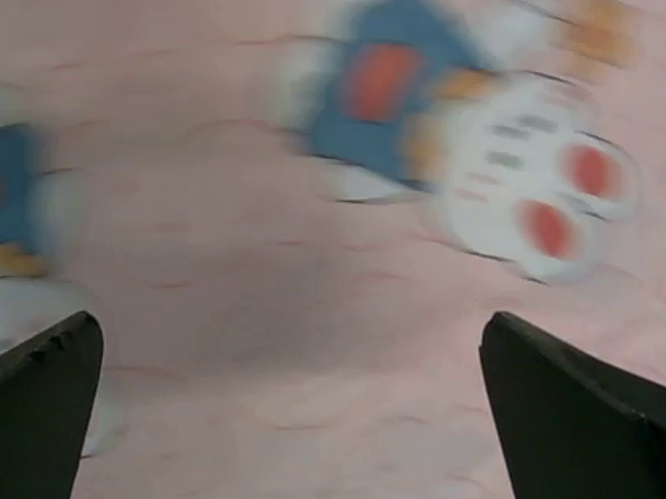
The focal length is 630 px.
1. The surface at (292, 377) further away than the surface at (305, 89)?
yes
2. Estimate the camera's range to the blurred pillowcase at (260, 321). Answer in centimetres. Just the number.
22
3. dist the surface at (82, 24) to the blurred pillowcase at (260, 321), in centimetres? Just the number.
11
4. Camera-to-surface at (111, 265) range, in centimetres? Just the number.
20
5. Please tell me the depth of the surface at (52, 238) as seen from the camera. Answer in centimetres. Just the number.
20
6. In this picture, how far from the camera is the surface at (174, 141), in centimetres? Just the number.
19
7. Quick one: depth of the surface at (82, 24), in centimetres? Just the number.
18
8. What is the distance between the camera and the surface at (231, 406), in centimetres? Just the number.
22
